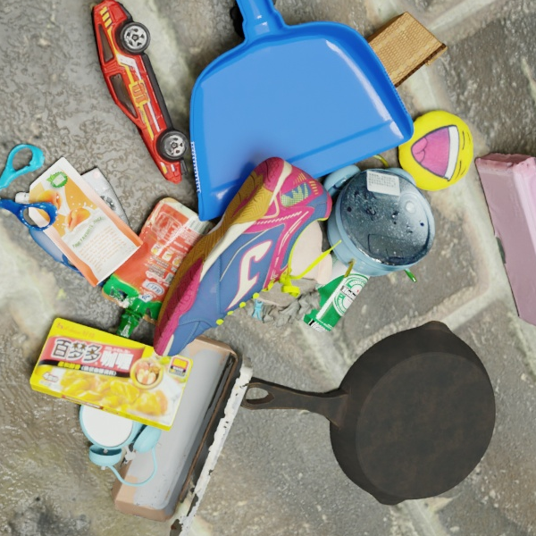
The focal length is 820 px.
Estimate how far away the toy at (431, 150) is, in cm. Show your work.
Edges: (435, 110), (435, 191)
Physical span ~ 9.5 cm
Apparent span = 191 - 110 = 81 px
Distance = focal length * physical span / apparent span = 820 * 9.5 / 81 = 96.2 cm
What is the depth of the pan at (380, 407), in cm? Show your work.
Edges: (245, 407), (461, 338)
Physical span ~ 27.7 cm
Apparent span = sqrt((461 - 245)**2 + (407 - 338)**2) = 227 px
Distance = focal length * physical span / apparent span = 820 * 27.7 / 227 = 100.1 cm
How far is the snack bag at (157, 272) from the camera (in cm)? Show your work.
Edges: (194, 212), (116, 333)
Physical span ~ 15.3 cm
Apparent span = sqrt((194 - 116)**2 + (333 - 212)**2) = 144 px
Distance = focal length * physical span / apparent span = 820 * 15.3 / 144 = 87.1 cm
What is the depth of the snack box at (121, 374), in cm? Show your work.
Edges: (41, 350), (182, 394)
Physical span ~ 15.4 cm
Apparent span = sqrt((182 - 41)**2 + (394 - 350)**2) = 148 px
Distance = focal length * physical span / apparent span = 820 * 15.4 / 148 = 85.3 cm
